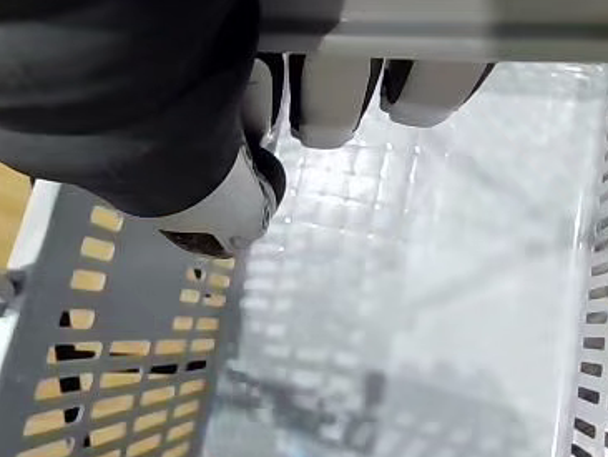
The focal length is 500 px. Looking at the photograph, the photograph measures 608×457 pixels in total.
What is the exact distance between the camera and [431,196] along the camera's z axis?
324mm

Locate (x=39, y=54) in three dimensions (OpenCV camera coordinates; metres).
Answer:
(-0.027, -0.018, 0.047)

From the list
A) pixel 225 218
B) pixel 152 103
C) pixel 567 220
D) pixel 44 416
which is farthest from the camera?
pixel 567 220

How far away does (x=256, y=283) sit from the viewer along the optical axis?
0.329m

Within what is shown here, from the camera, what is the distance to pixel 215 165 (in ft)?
0.238

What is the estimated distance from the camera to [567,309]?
11.66 inches

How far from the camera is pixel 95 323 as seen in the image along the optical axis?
0.231 meters

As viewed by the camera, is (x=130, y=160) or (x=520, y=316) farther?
(x=520, y=316)

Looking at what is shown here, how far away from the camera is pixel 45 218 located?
196 mm

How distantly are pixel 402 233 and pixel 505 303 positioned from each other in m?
0.069

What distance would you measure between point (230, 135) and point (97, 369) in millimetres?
205

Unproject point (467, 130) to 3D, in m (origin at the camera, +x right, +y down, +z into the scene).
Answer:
(0.100, -0.061, 0.321)

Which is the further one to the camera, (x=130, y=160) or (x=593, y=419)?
(x=593, y=419)

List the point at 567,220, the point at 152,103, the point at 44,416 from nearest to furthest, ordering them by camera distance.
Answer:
the point at 152,103 → the point at 44,416 → the point at 567,220

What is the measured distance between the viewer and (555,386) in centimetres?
29.2

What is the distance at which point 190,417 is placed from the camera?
0.318 meters

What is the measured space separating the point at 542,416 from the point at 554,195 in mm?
122

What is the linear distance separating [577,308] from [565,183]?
0.229ft

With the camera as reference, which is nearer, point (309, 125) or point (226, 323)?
point (309, 125)

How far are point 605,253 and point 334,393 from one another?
167mm

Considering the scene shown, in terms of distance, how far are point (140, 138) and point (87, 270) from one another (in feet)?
0.592

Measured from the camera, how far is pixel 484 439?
29.8cm

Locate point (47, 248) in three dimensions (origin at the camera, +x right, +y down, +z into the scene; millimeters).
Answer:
(-106, 8, 196)
